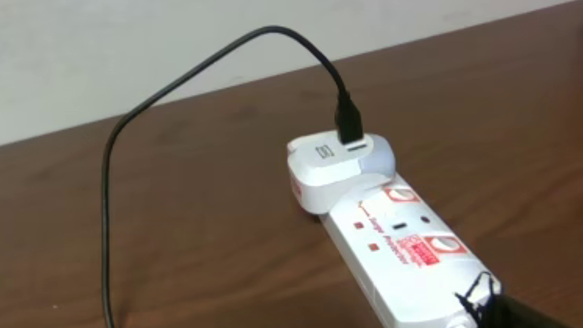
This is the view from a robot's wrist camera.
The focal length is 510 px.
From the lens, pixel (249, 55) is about 618 millimeters away.
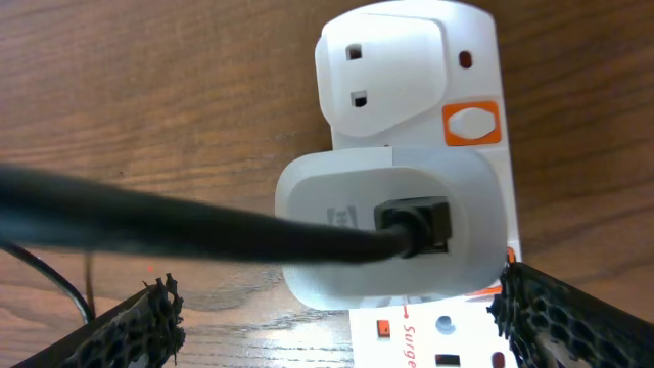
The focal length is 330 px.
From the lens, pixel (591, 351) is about 61 millimeters away.
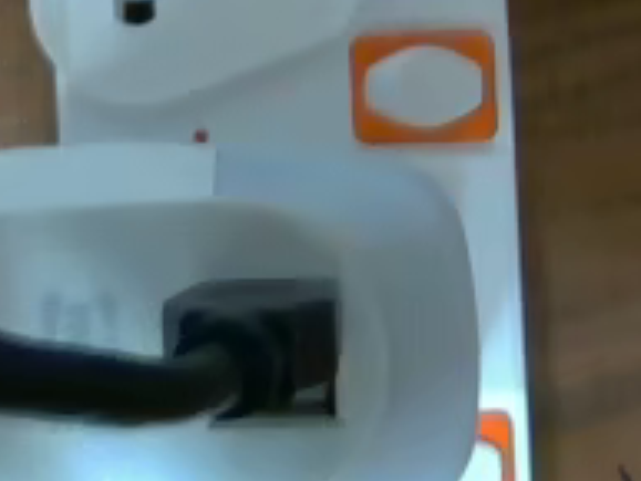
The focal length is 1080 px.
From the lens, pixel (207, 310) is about 117 millimeters away.
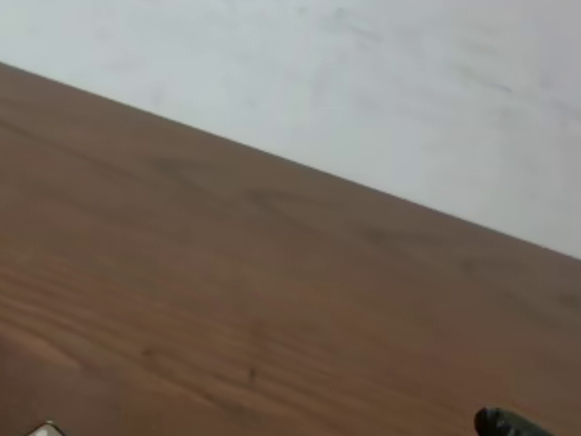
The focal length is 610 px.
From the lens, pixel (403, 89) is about 606 millimeters away.
